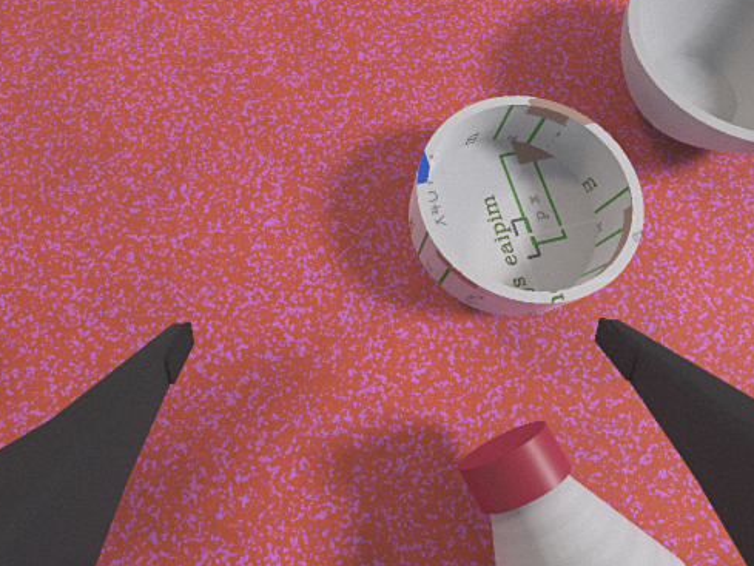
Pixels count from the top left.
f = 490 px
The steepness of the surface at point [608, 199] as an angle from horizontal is 88 degrees.
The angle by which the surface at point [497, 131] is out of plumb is 3 degrees.
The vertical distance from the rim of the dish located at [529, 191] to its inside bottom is 0.9in.
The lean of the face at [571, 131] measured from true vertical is 2 degrees.
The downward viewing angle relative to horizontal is 75 degrees.
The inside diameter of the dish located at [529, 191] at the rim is 2.9in.
